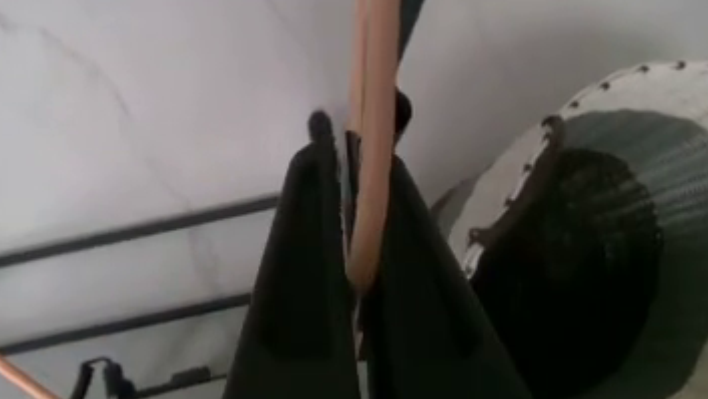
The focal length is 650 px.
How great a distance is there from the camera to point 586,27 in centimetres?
114.4

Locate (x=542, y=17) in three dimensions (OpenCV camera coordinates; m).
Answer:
(0.320, -0.315, 1.141)

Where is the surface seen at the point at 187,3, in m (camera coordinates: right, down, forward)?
(-0.294, -0.346, 1.104)

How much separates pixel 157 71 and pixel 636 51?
82.1 centimetres

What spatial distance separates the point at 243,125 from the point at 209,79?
0.333 ft

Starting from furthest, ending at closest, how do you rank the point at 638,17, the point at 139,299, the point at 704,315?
the point at 638,17, the point at 139,299, the point at 704,315

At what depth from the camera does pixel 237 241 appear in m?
1.055

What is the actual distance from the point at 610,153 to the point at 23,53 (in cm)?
96.5

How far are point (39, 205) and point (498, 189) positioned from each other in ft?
2.553

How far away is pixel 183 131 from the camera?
3.524 ft

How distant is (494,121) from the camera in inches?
43.61

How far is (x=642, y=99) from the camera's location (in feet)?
2.454

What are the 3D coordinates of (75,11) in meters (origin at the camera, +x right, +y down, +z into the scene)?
(-0.494, -0.334, 1.088)

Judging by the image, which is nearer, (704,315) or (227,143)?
(704,315)

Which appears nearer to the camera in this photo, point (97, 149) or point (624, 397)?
point (624, 397)

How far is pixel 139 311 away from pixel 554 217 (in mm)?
676

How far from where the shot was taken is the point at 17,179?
104.4 centimetres

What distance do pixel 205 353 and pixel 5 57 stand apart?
0.624 metres

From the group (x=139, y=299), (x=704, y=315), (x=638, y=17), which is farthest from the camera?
(x=638, y=17)

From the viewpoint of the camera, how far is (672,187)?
0.897 meters

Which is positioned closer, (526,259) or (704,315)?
(704,315)

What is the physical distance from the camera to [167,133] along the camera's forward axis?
107.2 centimetres

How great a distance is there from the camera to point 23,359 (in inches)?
39.50
